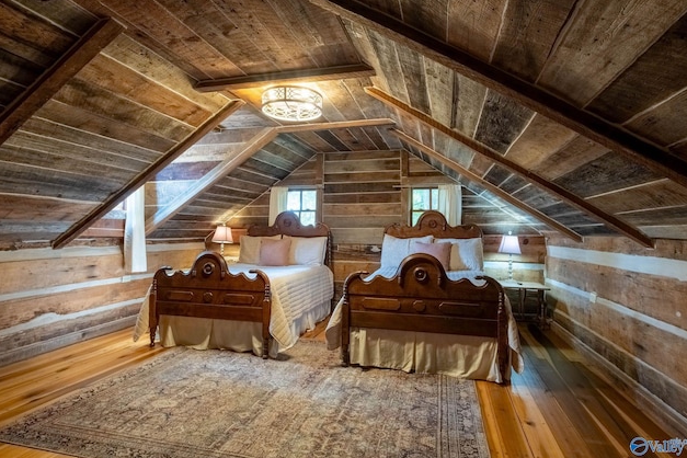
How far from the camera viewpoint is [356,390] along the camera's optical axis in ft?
8.24

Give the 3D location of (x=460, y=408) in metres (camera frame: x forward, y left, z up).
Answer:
(2.27, -0.75, -1.15)

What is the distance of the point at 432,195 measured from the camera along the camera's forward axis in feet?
15.9

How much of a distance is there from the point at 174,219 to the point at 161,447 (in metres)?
3.18

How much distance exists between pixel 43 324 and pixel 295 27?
11.3ft

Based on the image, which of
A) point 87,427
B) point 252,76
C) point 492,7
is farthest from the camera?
point 252,76

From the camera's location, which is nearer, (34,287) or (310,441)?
(310,441)

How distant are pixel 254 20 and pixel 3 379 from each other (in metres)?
3.13

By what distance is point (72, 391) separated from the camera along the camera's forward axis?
2.45 m

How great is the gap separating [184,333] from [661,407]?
3.67 m

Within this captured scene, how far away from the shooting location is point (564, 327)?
12.5 feet

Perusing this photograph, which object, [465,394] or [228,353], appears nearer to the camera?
[465,394]

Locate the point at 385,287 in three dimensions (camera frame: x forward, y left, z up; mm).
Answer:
(2927, -345, -483)

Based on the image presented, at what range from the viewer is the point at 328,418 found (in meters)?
2.14

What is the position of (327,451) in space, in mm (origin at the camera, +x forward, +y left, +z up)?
(1811, 83, -1134)

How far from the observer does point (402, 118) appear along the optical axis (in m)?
2.93

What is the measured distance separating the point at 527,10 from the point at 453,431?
204 cm

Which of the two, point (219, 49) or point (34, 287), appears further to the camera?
point (34, 287)

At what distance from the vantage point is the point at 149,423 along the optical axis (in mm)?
2052

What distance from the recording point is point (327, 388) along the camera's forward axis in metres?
2.54

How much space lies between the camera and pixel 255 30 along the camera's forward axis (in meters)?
1.87

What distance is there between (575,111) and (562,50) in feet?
1.08

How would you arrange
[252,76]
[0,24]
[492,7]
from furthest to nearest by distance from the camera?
[252,76] → [0,24] → [492,7]
